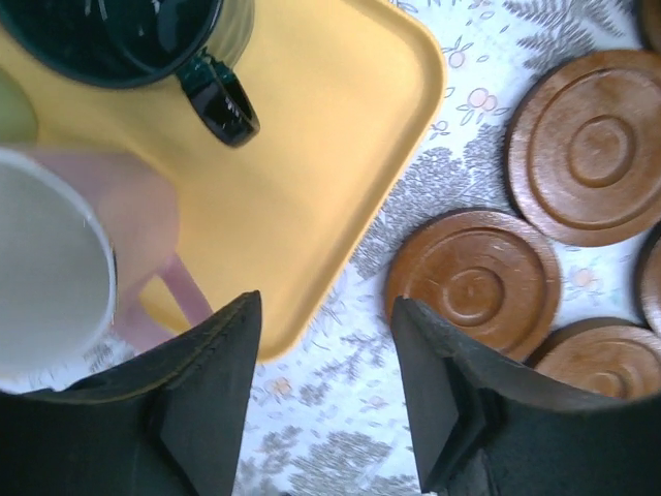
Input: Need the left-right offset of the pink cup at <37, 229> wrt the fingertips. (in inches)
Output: left 4.1 in
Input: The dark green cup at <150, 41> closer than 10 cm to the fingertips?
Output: no
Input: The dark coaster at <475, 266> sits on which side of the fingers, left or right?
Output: right
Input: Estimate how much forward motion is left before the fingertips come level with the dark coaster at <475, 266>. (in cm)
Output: 8.6 cm
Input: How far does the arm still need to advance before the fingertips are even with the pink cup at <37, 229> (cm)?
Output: 2.7 cm
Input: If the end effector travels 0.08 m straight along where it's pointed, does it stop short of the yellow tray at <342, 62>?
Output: yes
